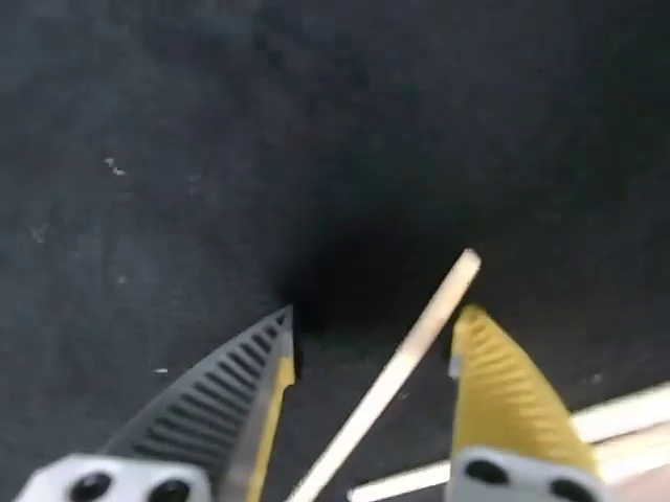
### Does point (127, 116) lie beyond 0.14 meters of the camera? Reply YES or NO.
NO.

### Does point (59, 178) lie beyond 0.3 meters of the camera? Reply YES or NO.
NO.

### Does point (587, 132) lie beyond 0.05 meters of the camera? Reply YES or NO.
YES.

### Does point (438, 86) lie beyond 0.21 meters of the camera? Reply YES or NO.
NO.

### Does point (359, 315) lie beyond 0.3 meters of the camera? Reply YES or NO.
NO.

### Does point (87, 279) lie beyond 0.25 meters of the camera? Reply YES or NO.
NO.

